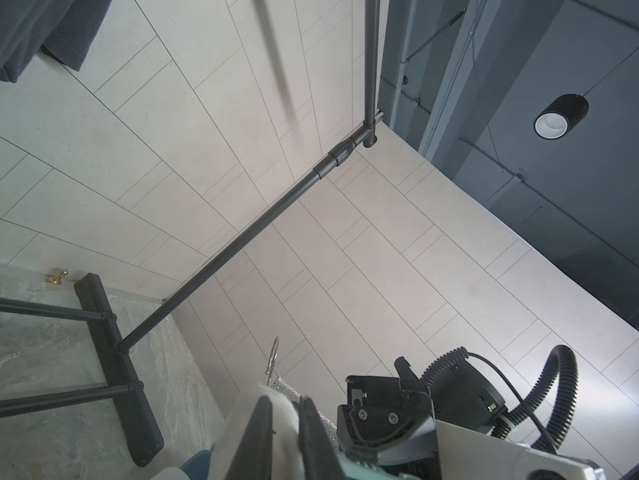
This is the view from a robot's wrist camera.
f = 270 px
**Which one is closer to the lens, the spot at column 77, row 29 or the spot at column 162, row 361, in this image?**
The spot at column 77, row 29.

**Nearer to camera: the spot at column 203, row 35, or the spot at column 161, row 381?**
The spot at column 203, row 35.

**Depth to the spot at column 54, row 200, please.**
Around 42 centimetres.

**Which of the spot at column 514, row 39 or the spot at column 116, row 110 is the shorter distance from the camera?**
The spot at column 116, row 110.

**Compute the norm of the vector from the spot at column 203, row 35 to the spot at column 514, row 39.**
Around 230 centimetres.

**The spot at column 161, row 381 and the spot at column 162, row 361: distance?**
Around 6 centimetres.

